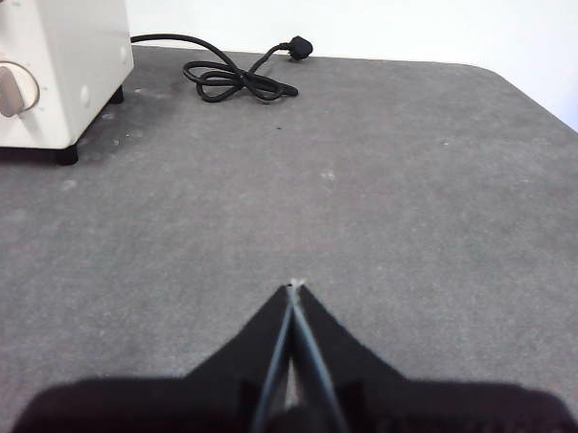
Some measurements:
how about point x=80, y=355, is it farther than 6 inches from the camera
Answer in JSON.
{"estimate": true}
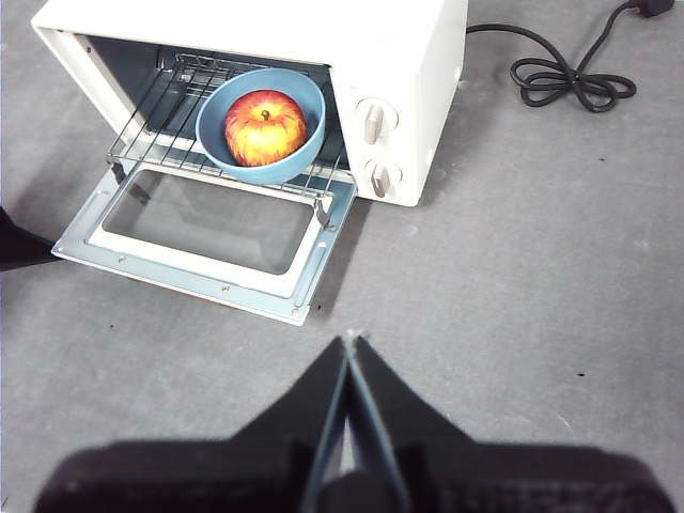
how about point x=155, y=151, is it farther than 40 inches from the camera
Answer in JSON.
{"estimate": false}
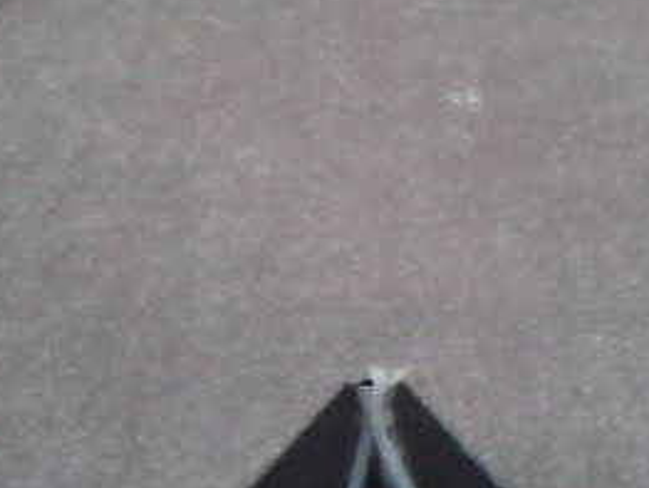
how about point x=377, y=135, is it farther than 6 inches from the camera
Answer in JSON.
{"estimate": true}
